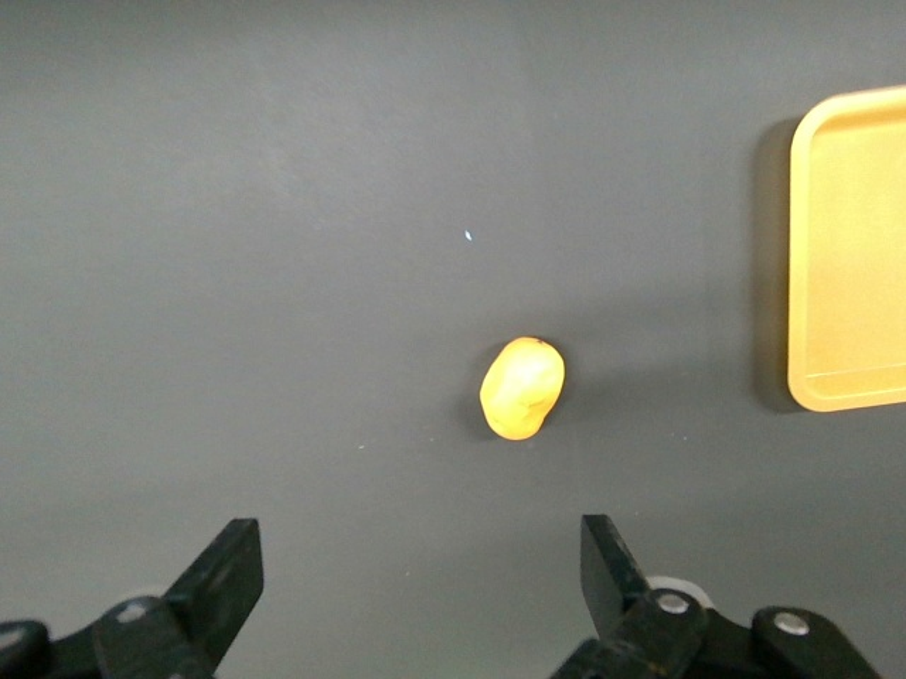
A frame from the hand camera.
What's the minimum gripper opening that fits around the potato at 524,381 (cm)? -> 6.0cm
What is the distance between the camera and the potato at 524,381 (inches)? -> 17.5in
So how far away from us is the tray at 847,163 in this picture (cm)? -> 45.2cm
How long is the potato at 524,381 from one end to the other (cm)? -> 8.8cm
